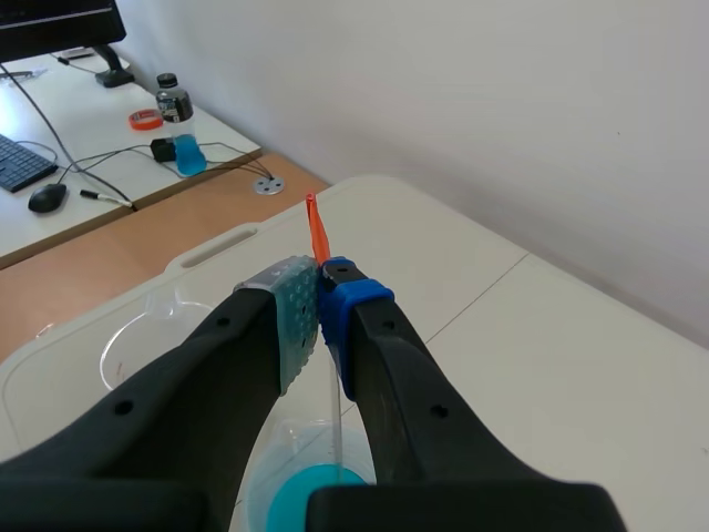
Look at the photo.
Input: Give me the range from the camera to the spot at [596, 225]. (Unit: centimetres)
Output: 60.5 cm.
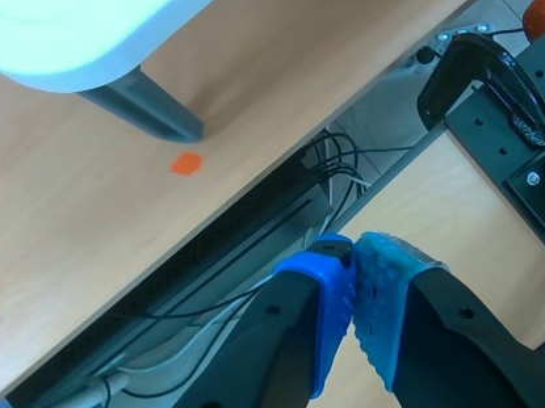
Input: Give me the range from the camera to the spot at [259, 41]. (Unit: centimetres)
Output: 45.5 cm.
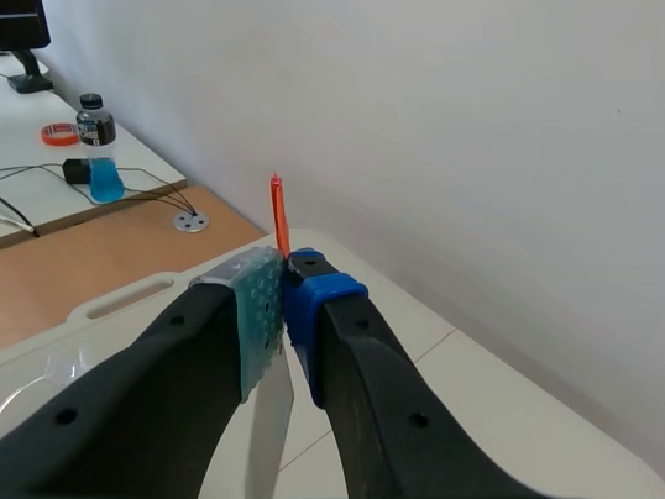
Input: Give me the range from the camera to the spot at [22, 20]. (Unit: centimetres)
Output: 118.2 cm.
